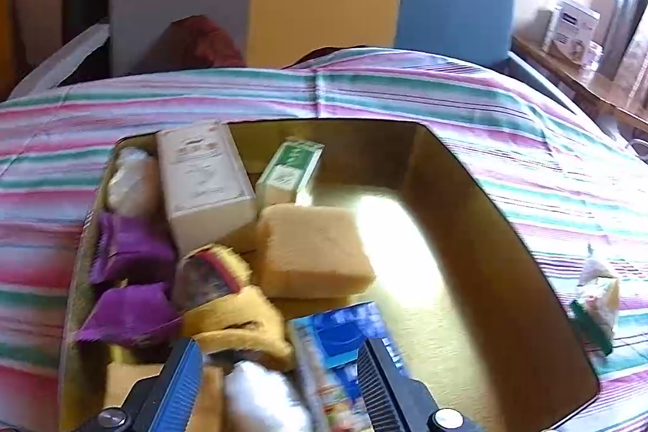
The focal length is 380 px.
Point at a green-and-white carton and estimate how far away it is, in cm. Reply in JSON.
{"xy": [290, 173], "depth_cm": 27.3}
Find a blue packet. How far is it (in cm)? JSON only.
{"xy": [336, 368], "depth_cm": 18.2}
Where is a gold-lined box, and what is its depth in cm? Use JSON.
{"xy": [470, 308], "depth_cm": 24.5}
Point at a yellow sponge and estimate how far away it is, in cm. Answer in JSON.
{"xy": [311, 250], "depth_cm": 22.1}
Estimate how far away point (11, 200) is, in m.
0.305
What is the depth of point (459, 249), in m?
0.280
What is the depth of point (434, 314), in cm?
24.2
